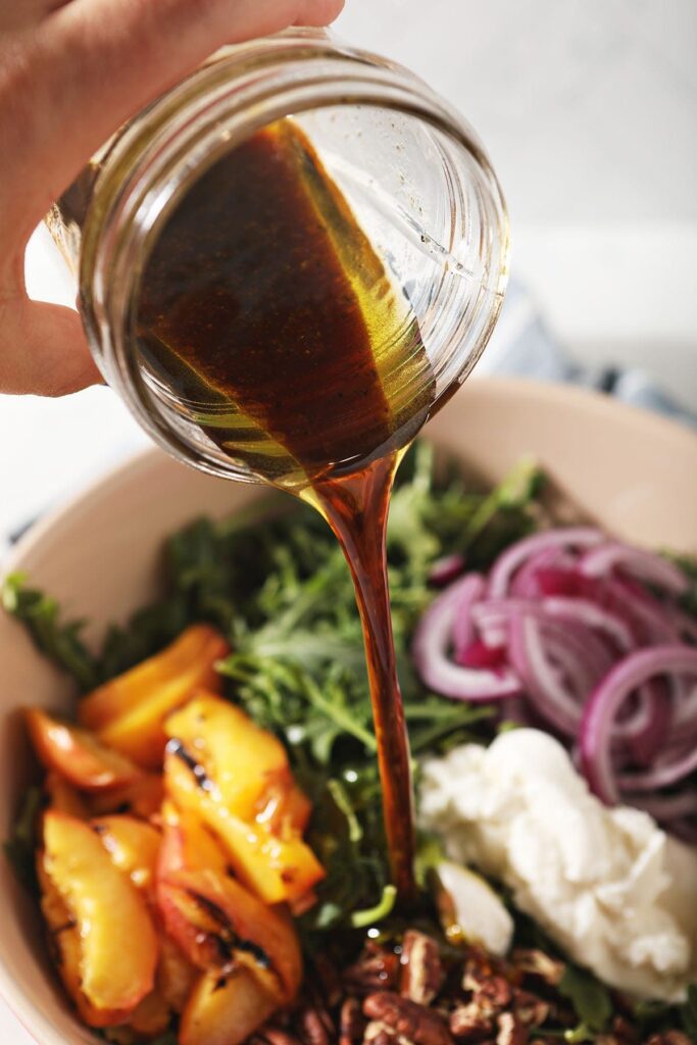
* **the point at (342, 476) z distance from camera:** 39.0 centimeters
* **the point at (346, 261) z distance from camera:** 35.8 centimeters
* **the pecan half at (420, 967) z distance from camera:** 45.3 centimeters
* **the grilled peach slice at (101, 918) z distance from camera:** 44.7 centimeters
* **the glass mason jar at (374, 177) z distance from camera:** 36.7 centimeters
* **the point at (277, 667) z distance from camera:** 51.9 centimeters
